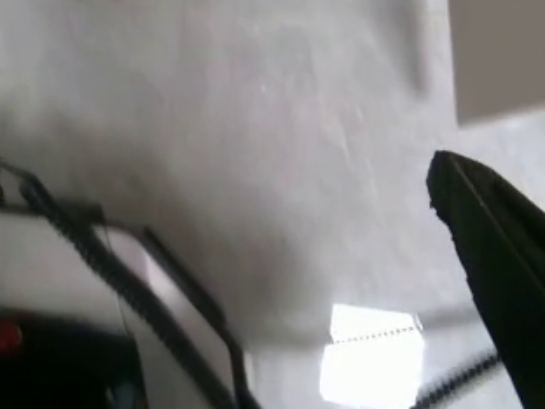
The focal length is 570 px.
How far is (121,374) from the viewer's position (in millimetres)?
528

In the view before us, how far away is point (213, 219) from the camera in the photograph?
76.8 centimetres

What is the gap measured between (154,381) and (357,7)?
0.528 metres

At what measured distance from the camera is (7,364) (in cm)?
52.4

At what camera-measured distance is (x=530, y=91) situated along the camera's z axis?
44.0cm

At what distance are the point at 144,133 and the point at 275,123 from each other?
0.580 feet

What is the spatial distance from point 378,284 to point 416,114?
0.734 feet

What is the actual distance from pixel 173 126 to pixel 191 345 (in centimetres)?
33.5

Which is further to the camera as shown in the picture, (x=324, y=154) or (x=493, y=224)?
(x=324, y=154)

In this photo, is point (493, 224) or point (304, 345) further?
point (304, 345)

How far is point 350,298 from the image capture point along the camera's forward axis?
778 mm

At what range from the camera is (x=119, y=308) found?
1.726 ft

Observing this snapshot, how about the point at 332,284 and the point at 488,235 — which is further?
the point at 332,284

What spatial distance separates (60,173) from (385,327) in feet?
1.575

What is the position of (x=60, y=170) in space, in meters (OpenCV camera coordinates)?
(-0.295, -0.047, 0.758)

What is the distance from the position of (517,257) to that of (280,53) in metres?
0.683

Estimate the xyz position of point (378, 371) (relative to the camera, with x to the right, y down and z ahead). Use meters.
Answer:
(0.132, 0.216, 0.786)

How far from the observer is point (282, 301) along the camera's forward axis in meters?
0.776

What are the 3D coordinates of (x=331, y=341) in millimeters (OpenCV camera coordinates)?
(72, 179, 780)

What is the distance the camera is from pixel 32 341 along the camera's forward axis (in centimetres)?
52.7

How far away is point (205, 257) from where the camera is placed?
2.526ft
